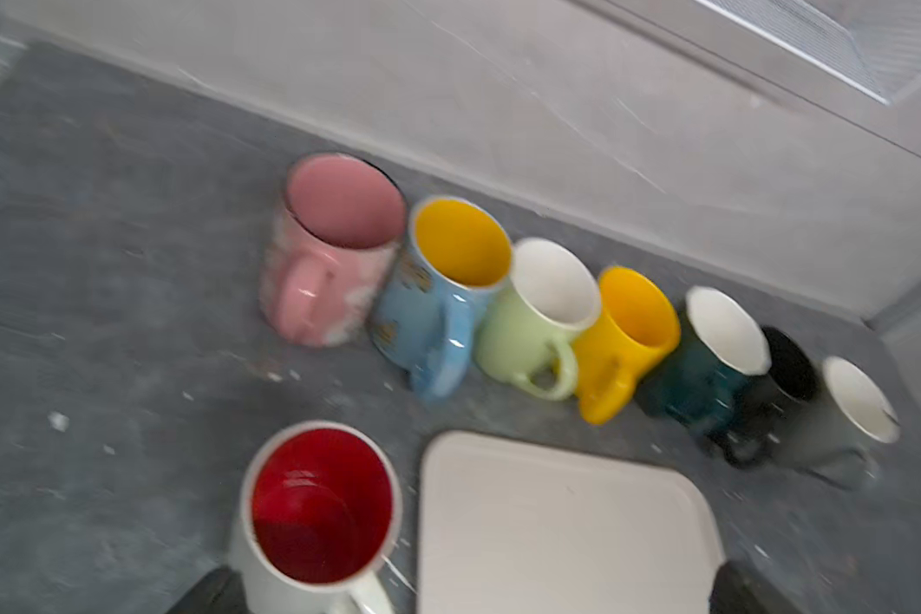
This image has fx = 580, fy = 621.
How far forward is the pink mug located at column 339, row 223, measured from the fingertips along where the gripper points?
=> 35.9 centimeters
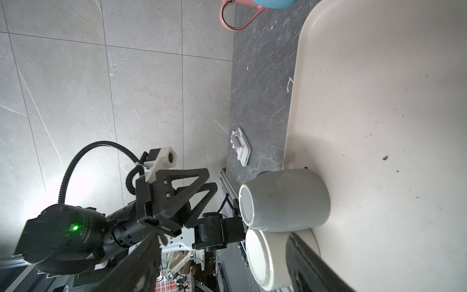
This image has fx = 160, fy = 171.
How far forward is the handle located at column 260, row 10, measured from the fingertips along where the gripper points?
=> 32.9 centimeters
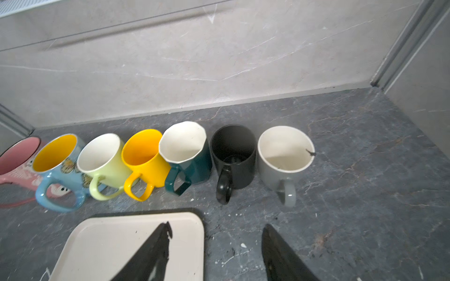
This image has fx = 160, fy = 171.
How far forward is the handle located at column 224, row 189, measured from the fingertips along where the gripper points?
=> 13.1 centimeters
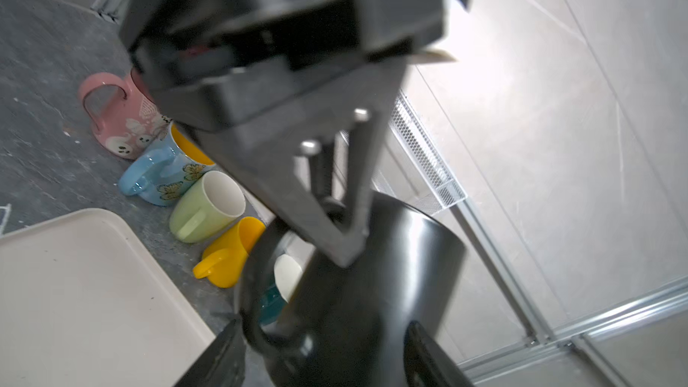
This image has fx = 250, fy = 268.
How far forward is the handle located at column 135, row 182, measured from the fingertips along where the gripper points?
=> 24.3 centimeters
